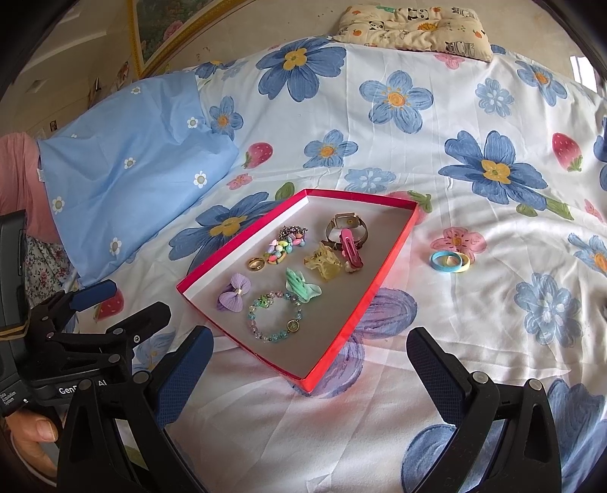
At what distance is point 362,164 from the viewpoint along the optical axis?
512 mm

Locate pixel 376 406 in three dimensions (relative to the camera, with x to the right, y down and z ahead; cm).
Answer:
(5.1, 10.9, 14.4)

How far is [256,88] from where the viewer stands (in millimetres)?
555

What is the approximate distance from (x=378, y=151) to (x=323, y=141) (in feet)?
0.488

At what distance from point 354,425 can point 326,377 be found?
5.0cm

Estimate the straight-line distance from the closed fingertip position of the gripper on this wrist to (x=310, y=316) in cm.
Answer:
9.7

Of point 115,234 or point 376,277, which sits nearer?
point 376,277

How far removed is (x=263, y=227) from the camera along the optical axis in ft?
1.190

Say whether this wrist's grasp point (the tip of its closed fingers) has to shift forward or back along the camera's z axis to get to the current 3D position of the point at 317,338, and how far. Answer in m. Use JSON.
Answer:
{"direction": "forward", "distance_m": 0.073}

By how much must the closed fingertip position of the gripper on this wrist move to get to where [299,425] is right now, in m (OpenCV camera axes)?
(-0.007, 0.086, 0.013)

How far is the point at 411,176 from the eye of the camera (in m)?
0.435

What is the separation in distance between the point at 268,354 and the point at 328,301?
81 mm

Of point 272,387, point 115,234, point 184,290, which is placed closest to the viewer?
point 272,387

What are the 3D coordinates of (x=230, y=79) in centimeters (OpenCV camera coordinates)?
(-25.9, -60.7, 57.7)

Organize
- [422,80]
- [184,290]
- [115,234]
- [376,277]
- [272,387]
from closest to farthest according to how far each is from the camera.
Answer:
[272,387], [376,277], [184,290], [422,80], [115,234]

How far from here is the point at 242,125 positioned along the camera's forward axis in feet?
2.142

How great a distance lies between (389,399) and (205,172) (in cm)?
70.5

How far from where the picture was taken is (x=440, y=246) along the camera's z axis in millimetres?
282

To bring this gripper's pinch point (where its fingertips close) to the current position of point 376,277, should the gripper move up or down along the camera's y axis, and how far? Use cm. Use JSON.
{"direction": "up", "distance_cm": 2.1}

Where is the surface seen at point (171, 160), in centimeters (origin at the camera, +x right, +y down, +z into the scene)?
(-42.4, -30.9, 58.8)

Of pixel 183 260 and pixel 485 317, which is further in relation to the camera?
pixel 183 260

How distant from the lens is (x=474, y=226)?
11.07 inches

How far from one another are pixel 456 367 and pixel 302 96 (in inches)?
26.25

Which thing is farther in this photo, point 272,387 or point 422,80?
point 422,80

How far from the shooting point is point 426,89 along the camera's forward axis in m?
0.399

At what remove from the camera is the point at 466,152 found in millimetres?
420

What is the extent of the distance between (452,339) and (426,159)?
0.451 m
